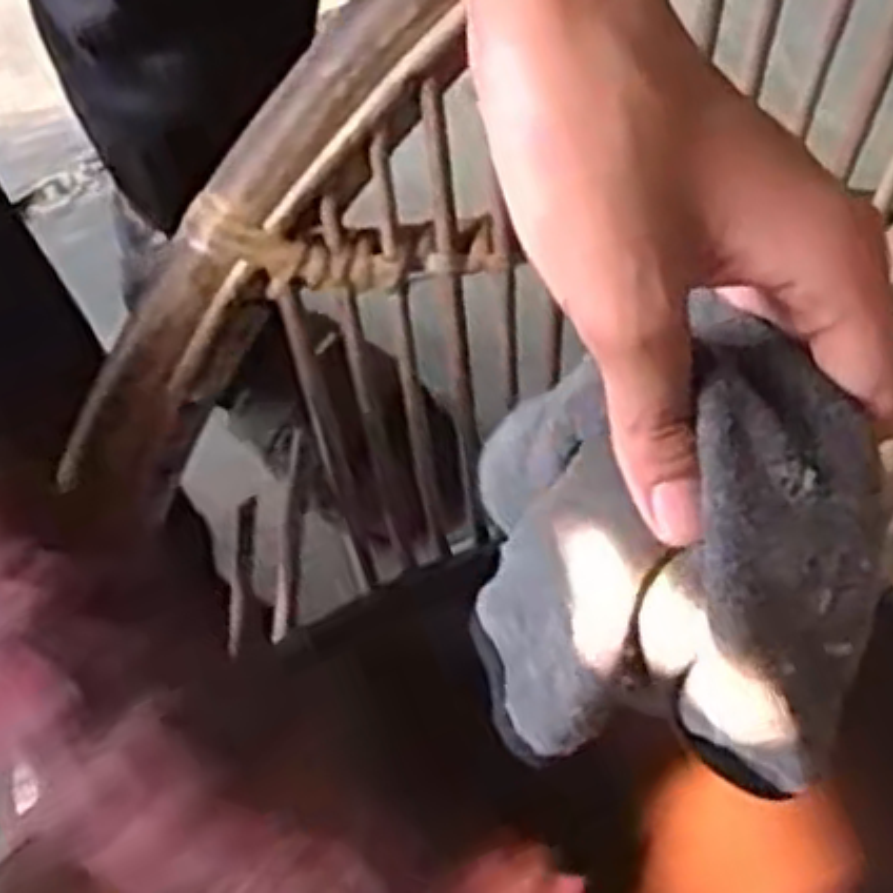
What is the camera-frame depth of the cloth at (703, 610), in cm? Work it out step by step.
Edges: (715, 292), (715, 771)
True size across the line of sight ~ 12.5 cm
Apparent size = 771 - 292 = 479 px
Focal length ~ 1350 px
Depth = focal length * true size / apparent size = 1350 * 12.5 / 479 = 35.2 cm
